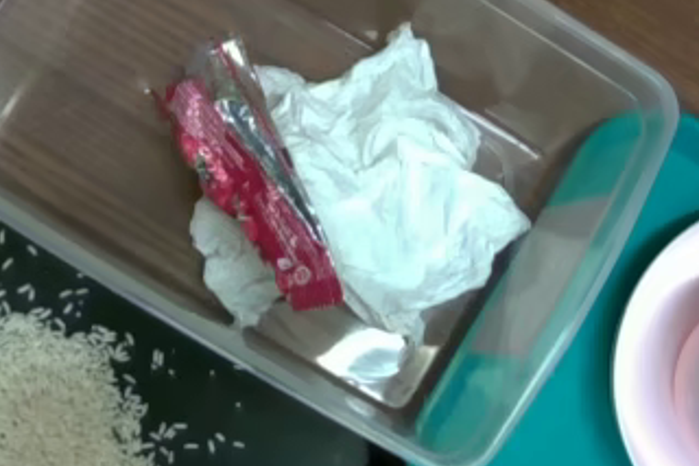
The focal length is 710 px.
Looking at the red wrapper, how wide is it?
=> That'd be about 4.0 cm.
